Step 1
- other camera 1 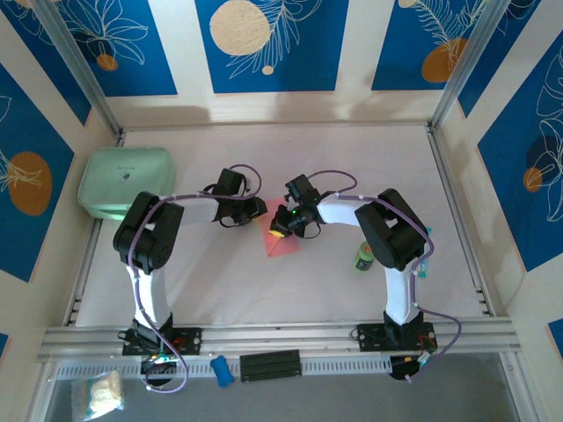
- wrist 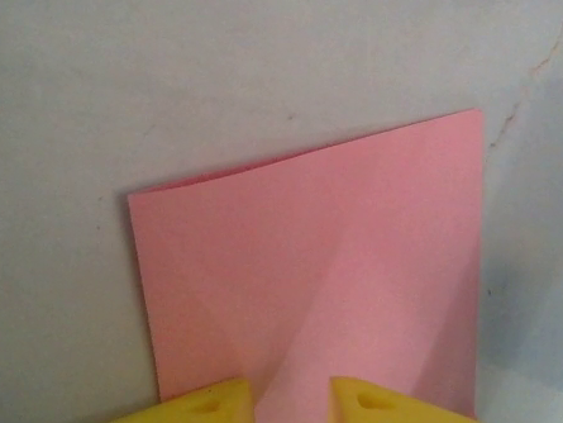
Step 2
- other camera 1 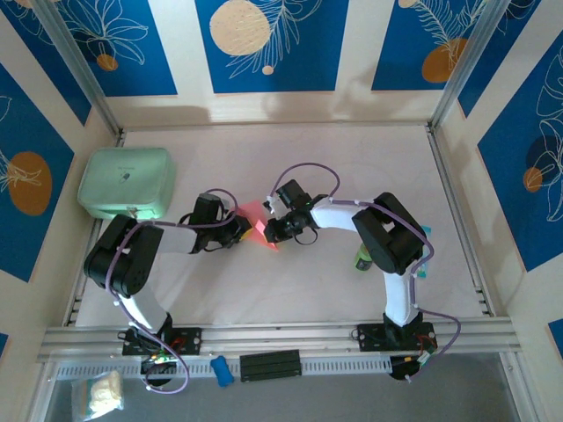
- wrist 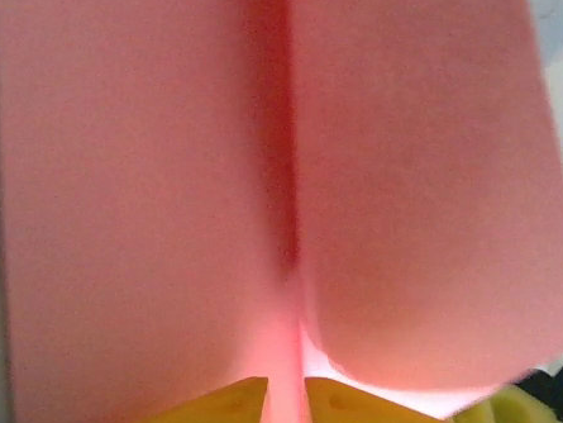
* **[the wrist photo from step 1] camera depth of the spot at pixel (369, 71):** 0.099 m
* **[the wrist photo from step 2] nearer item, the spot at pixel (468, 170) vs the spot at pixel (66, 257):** The spot at pixel (66, 257)
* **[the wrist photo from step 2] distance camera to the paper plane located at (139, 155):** 0.064 m
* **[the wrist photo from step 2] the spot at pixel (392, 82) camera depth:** 0.088 m
